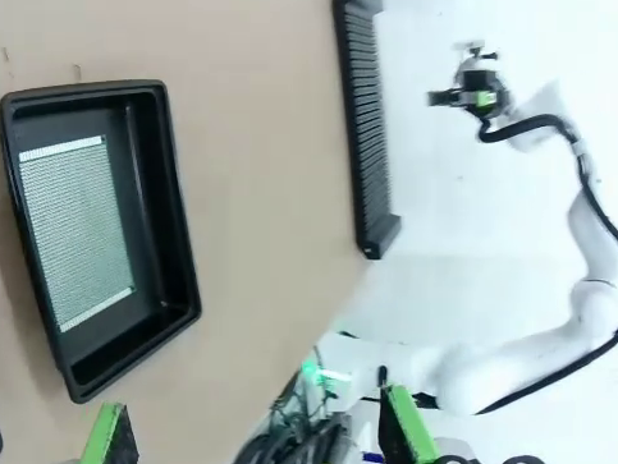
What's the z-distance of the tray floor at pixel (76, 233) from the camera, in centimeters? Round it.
28cm
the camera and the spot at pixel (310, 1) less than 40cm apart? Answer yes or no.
No
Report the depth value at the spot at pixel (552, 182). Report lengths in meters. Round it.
1.71m
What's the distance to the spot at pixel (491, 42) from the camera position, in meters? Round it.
1.65m
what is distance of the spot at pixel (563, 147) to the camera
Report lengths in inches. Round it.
65in
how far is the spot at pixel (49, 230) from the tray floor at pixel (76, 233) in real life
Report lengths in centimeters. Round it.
2cm
